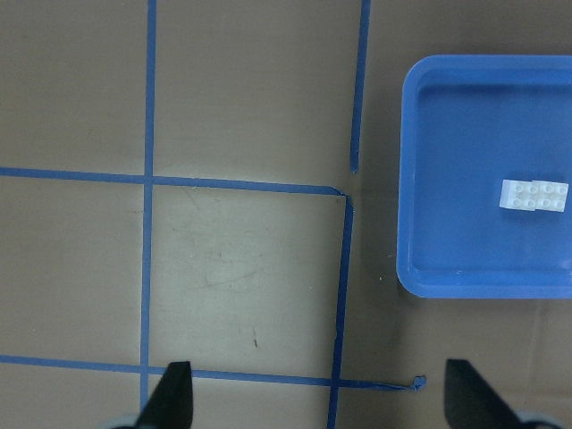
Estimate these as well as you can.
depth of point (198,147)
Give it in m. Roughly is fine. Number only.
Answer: 0.49
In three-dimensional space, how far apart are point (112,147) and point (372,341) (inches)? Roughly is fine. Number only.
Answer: 16
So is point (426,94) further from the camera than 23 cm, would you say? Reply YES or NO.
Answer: YES
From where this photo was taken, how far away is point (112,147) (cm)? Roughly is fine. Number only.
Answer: 49
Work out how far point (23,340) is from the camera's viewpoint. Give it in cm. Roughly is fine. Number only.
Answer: 52
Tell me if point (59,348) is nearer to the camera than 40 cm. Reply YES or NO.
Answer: NO
